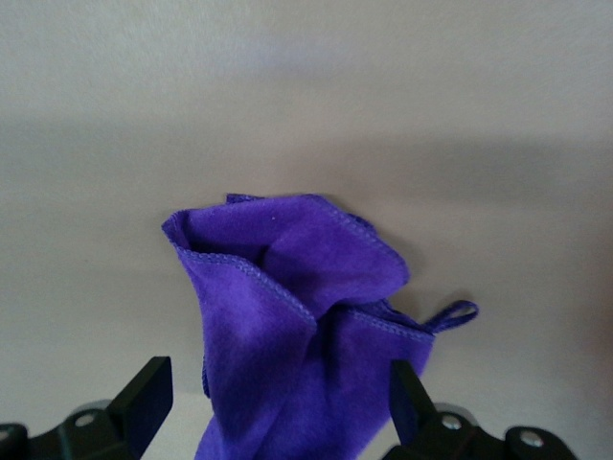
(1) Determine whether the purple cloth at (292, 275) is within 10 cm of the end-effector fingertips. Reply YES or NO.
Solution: YES
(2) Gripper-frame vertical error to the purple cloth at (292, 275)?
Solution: up: 3.4 cm
